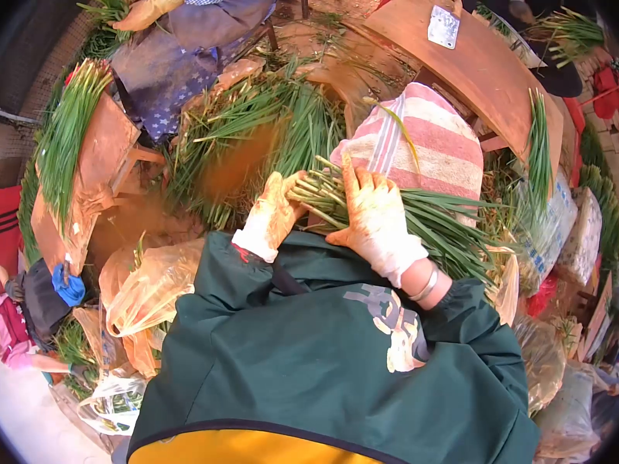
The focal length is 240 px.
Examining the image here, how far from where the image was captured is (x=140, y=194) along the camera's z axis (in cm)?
79.4

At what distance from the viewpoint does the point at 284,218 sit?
358 millimetres

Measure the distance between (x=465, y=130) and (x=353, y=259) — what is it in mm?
310

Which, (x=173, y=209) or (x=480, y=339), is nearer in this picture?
(x=480, y=339)

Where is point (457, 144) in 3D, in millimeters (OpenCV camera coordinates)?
(251, -148, 327)

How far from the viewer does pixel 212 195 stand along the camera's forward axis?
737 millimetres

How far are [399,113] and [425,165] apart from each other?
10.0 centimetres

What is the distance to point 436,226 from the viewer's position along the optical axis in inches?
13.49

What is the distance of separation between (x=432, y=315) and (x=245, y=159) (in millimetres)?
649

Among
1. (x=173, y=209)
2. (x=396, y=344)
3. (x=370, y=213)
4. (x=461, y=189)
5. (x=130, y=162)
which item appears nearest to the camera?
(x=396, y=344)

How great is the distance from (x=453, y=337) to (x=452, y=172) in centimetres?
25.9

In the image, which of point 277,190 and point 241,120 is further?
point 241,120

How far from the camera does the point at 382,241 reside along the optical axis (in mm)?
284

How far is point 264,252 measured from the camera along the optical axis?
0.317 metres

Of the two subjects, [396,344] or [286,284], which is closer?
[396,344]

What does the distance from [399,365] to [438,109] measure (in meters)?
0.395

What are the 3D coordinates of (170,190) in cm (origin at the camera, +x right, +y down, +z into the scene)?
(-52.8, -15.7, 78.6)

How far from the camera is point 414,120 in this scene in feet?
1.068

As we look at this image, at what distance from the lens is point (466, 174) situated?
332mm

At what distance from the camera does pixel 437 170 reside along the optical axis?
1.122 ft

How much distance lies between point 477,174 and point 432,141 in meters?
0.106

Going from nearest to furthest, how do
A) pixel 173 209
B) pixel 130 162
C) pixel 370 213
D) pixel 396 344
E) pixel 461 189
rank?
pixel 396 344
pixel 370 213
pixel 461 189
pixel 130 162
pixel 173 209

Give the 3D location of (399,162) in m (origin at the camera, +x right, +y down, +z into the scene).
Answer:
(0.143, -0.110, 0.346)
